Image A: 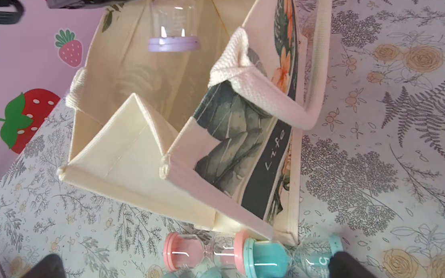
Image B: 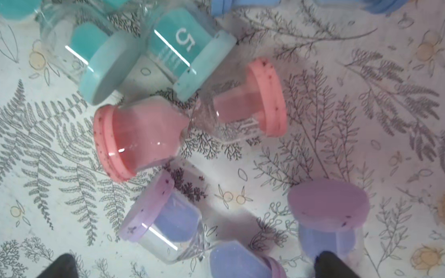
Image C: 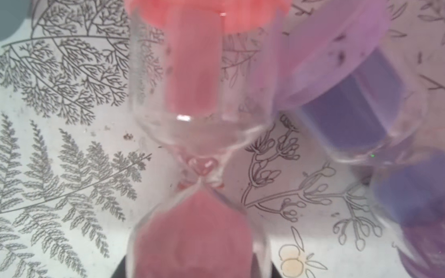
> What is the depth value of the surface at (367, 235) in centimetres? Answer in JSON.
{"estimate_cm": 13.6}
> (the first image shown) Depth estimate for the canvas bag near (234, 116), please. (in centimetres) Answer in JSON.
{"estimate_cm": 17.7}
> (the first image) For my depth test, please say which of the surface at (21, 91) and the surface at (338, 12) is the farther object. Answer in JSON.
{"estimate": "surface at (21, 91)"}
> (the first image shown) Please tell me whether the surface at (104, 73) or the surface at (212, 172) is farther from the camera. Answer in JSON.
{"estimate": "surface at (104, 73)"}
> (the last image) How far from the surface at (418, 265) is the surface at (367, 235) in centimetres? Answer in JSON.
{"estimate_cm": 2.4}
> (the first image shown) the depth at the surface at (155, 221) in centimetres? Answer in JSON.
{"estimate_cm": 40.9}
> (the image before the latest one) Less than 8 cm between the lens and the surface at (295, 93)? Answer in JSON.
{"estimate": false}
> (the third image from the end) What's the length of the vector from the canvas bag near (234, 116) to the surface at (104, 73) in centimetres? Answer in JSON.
{"estimate_cm": 12.0}
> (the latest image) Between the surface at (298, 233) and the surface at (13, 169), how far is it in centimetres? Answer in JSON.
{"estimate_cm": 13.5}
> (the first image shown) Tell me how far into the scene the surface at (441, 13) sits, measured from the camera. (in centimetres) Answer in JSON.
{"estimate_cm": 38.9}
